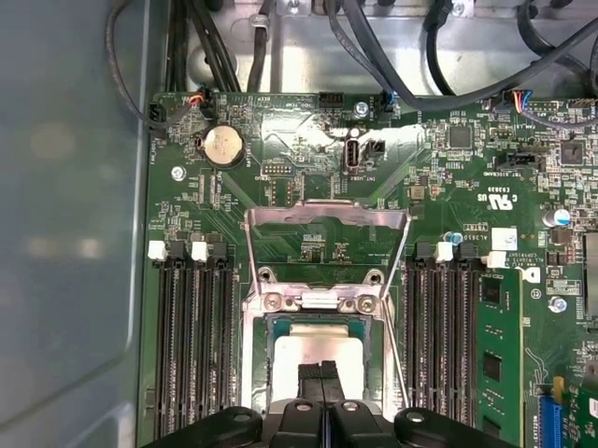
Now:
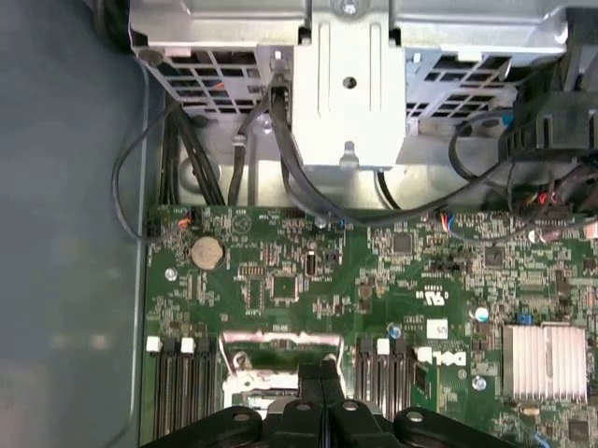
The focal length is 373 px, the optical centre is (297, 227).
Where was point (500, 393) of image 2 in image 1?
[583, 317]
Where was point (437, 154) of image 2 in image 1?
[497, 38]
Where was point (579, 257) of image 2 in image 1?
out of view
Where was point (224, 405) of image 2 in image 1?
[244, 332]
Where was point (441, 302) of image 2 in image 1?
[509, 207]
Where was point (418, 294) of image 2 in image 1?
[480, 197]
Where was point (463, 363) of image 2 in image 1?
[537, 280]
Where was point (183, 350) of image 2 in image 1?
[194, 257]
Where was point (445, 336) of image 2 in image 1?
[514, 247]
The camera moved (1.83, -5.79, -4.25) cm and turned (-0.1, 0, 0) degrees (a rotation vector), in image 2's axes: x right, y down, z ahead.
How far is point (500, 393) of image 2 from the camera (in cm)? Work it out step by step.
In image 1: (583, 317)
Lens distortion: small
With the camera's turn undone = (583, 317) rotated by (0.1, 0, 0) degrees = (583, 316)
Disparity in x = 583 − 500 = 83 px
Pixels from centre = 583 − 297 = 286 px
Depth = (focal length × move right − pixels from centre × move ahead) / disparity = (373 × 1.83 − 286 × (-4.25)) / 83 = (682.59 − (-1215.5)) / 83 = 1898.09 / 83 = 22.9 cm
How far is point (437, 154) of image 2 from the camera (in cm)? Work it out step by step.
In image 1: (497, 38)
Lens distortion: small
With the camera's turn undone = (497, 38) rotated by (0.1, 0, 0) degrees = (497, 37)
Disparity in y = 37 − 154 = -117 px
Pixels from centre = 37 − 227 = -190 px
Depth = (focal length × move down − pixels from centre × move ahead) / disparity = (373 × (-5.79) − (-190) × (-4.25)) / (-117) = (-2159.67 − 807.5) / (-117) = -2967.17 / (-117) = 25.4 cm
